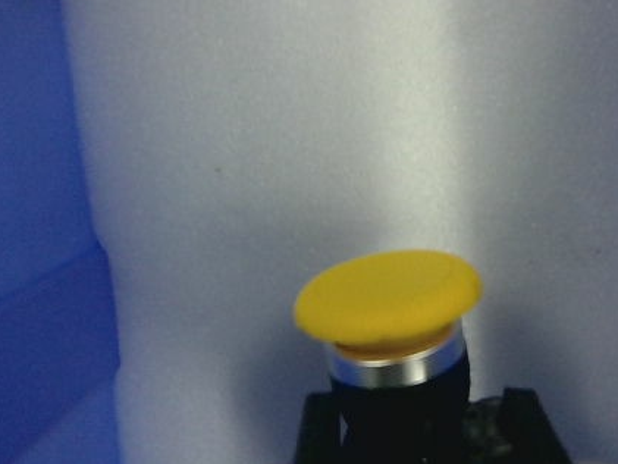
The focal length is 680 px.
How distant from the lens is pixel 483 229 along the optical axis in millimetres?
180

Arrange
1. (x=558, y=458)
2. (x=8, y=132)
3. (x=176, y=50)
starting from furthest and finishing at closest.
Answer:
(x=176, y=50) > (x=8, y=132) > (x=558, y=458)

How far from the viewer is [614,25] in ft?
0.54

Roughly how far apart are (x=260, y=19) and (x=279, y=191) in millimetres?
46

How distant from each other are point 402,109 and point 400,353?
0.07 meters

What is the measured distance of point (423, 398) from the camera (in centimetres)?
13.7

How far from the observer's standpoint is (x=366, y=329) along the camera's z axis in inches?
5.55

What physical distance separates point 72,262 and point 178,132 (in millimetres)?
44

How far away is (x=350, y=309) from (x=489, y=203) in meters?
0.06

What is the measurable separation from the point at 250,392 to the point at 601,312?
10.1 centimetres

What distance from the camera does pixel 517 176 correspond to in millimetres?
176

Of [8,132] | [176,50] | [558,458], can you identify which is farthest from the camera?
[176,50]

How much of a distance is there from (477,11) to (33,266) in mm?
127

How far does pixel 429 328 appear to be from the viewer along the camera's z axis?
14.0 cm

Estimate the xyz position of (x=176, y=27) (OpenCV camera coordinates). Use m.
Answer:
(-0.035, -0.055, 0.184)

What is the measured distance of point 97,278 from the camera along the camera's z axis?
195mm

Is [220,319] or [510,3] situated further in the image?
[220,319]

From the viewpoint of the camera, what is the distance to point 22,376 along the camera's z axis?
165 mm

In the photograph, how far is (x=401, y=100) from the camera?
17.7 cm

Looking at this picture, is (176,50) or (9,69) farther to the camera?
(176,50)

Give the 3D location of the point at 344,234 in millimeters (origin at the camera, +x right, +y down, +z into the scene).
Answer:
(10, 1, 186)

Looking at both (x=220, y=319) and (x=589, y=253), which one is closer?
(x=589, y=253)

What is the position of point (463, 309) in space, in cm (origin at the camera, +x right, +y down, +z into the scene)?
(3.3, 1.7, 14.5)
